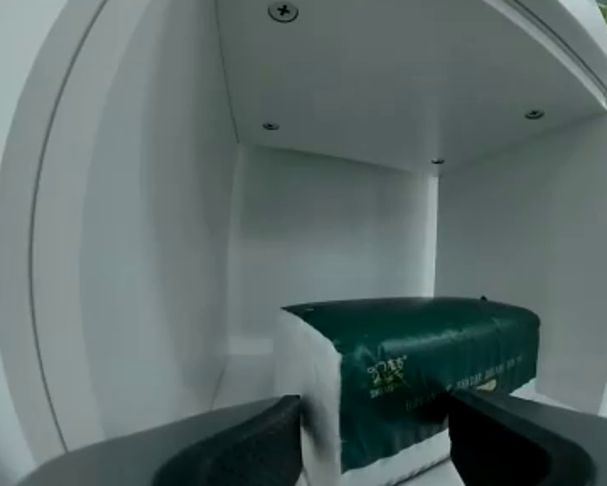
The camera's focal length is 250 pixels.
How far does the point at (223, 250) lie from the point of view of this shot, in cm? 26.0
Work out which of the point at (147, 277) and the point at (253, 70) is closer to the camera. point at (147, 277)
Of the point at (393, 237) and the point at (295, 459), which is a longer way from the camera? point at (393, 237)
